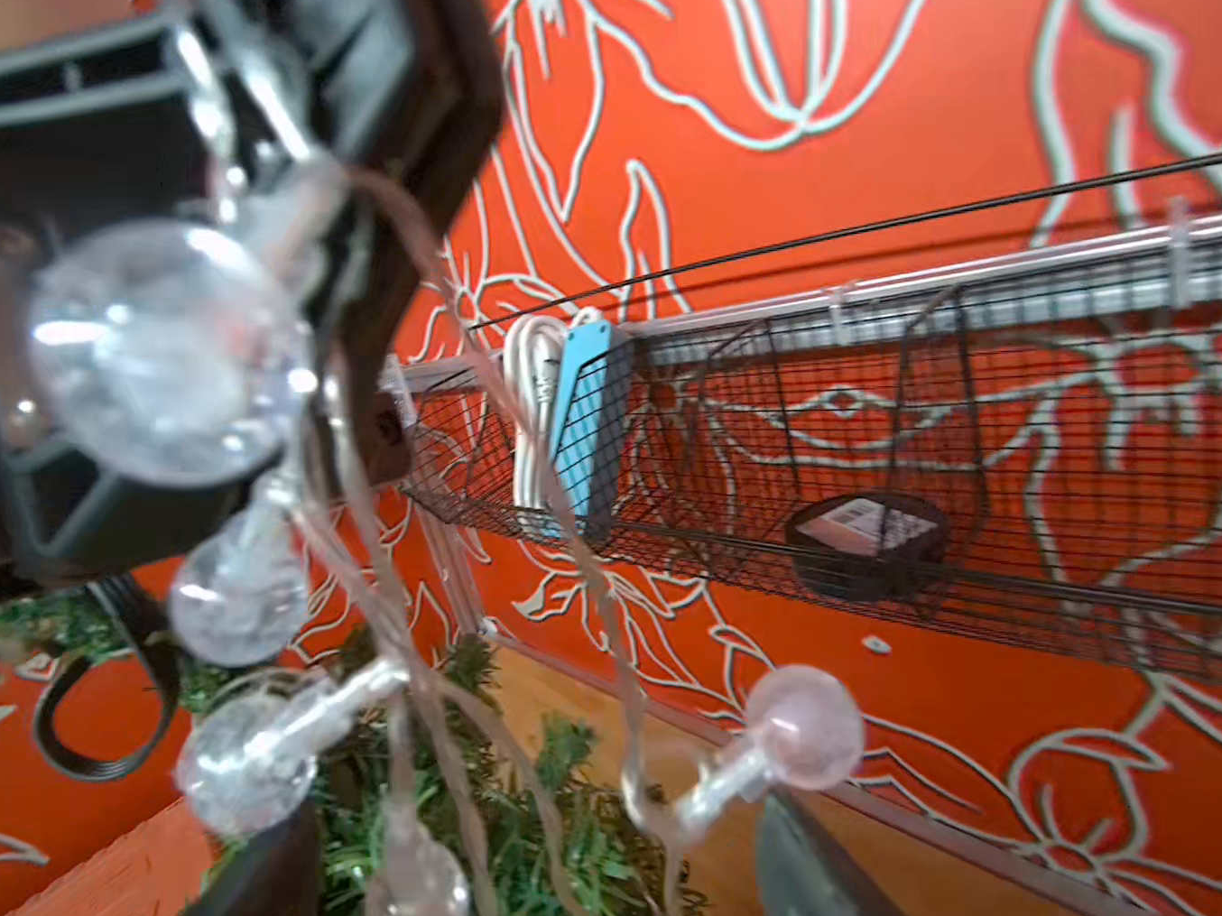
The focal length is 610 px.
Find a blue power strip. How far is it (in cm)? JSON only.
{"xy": [587, 434], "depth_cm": 45.8}
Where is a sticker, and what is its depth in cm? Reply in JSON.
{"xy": [846, 528], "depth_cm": 34.8}
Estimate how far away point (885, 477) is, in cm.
42.5
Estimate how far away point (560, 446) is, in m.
0.435
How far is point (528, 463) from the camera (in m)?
0.504
